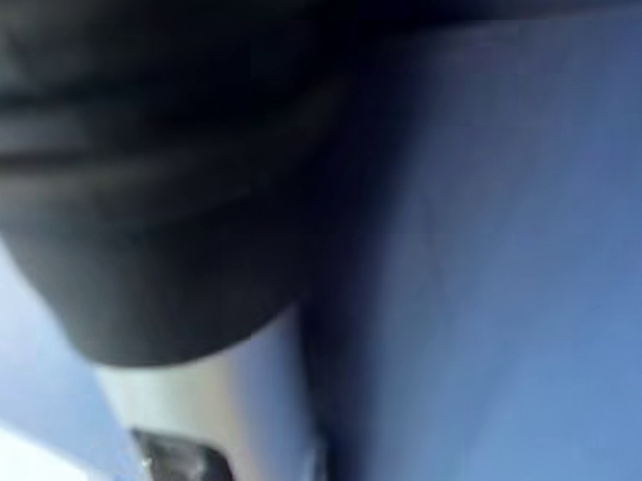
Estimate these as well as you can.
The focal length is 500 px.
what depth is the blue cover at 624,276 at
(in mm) 65 mm
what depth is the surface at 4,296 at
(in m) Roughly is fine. 0.16 m
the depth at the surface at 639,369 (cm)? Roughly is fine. 7 cm
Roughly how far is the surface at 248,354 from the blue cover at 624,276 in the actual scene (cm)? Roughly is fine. 5 cm
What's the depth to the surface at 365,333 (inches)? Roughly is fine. 4 in
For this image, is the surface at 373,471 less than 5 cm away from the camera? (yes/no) no
